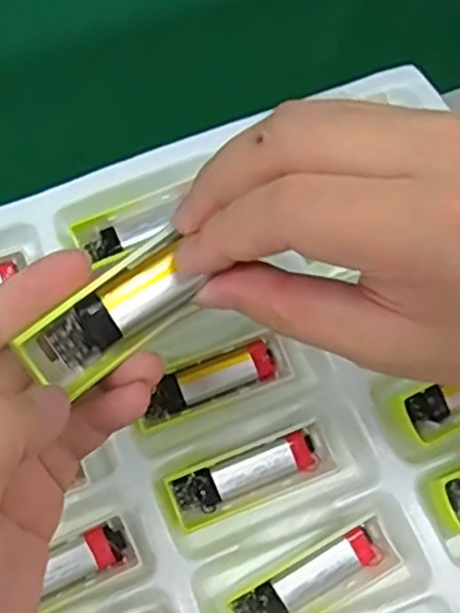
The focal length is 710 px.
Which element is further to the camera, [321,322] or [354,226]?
[321,322]

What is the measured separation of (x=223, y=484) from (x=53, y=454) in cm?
11.2

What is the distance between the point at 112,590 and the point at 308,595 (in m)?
0.088

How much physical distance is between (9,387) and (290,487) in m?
0.152

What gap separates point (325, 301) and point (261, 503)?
14.9 centimetres

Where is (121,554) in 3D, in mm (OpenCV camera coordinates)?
(-50, 115, 322)

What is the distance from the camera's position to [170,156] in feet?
1.271

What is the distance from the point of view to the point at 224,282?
0.729 ft

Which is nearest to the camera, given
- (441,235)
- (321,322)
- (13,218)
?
(441,235)

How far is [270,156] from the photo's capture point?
7.77 inches

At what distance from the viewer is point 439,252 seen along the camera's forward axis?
0.180 meters

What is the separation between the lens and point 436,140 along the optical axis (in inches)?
7.39

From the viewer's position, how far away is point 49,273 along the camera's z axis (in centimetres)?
23.5

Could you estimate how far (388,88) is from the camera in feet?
1.335

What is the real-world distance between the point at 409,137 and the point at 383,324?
0.177ft

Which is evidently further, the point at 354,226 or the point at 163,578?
the point at 163,578

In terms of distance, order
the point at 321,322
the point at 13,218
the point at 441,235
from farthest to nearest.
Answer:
the point at 13,218 → the point at 321,322 → the point at 441,235

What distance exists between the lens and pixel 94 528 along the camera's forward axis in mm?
320

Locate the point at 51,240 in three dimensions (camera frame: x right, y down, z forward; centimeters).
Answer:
(-9.4, -3.5, 36.9)

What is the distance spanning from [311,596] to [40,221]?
22.8 centimetres

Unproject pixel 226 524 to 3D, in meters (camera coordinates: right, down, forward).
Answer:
(-0.002, 0.101, 0.325)

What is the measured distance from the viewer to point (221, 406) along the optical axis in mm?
344

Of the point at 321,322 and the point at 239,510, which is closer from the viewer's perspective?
the point at 321,322
